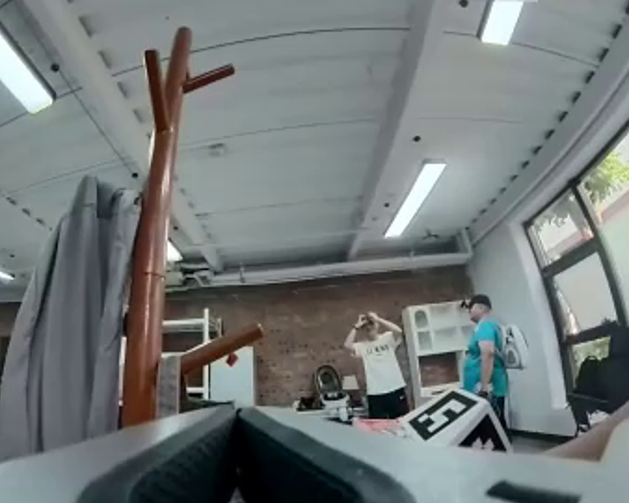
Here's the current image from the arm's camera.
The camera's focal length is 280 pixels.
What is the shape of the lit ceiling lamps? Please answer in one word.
Rectangular

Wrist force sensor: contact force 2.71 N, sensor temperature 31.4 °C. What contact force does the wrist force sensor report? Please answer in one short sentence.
The wrist force sensor reports a contact force of 2.71 N.

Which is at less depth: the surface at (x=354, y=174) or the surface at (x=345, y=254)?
The surface at (x=354, y=174)

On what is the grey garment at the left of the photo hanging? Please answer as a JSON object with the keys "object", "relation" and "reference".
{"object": "grey garment", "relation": "hanging on", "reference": "wooden coat rack"}

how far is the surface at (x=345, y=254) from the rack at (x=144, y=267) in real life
Approx. 4.14 meters

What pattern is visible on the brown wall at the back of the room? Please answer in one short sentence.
The wall has a brick pattern.

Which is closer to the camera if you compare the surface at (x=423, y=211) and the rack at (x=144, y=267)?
The rack at (x=144, y=267)

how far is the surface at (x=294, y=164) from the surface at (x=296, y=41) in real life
Approx. 1.12 meters

